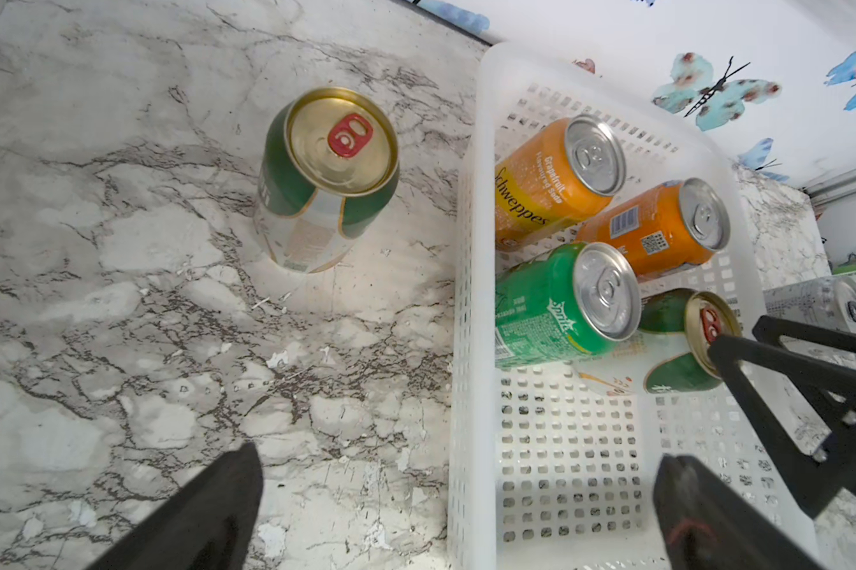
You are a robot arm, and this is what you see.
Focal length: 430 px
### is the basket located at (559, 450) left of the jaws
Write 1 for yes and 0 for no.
0

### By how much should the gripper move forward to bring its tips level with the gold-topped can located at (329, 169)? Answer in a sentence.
The gold-topped can located at (329, 169) lies ahead of the gripper tips, along the gripper axis, by 12.2 cm.

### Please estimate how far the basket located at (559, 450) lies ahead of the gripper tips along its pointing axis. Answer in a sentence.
The axial distance from the jaws to the basket located at (559, 450) is 16.1 cm.

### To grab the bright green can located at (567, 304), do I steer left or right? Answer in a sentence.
To center on the bright green can located at (567, 304), the arm must translate right.

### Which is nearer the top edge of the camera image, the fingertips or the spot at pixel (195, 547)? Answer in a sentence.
The fingertips are closer to the top edge than the spot at pixel (195, 547).

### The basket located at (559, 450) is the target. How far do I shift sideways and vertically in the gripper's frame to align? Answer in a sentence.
The in-plane displacement from the gripper axis to the basket located at (559, 450) amounts to 7.9 cm to the right and 20.2 cm down.

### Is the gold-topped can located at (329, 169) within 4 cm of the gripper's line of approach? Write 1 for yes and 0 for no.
0

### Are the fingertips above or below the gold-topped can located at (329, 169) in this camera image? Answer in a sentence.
In the camera image, the fingertips are below the gold-topped can located at (329, 169).

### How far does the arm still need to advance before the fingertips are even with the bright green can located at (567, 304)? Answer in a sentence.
In the gripper's forward direction, the gap from the tips to the bright green can located at (567, 304) measures 12.7 cm.

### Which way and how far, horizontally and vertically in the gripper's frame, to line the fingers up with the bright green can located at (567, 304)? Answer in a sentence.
In the tool frame, pointing the fingers straight at the bright green can located at (567, 304) calls for a shift of 6.0 cm to the right and 5.0 cm down.

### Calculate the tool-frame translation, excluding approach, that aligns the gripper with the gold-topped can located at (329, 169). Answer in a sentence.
Aligning the claw with the gold-topped can located at (329, 169) in the gripper's own frame takes 5.7 cm to the left and 2.4 cm up.

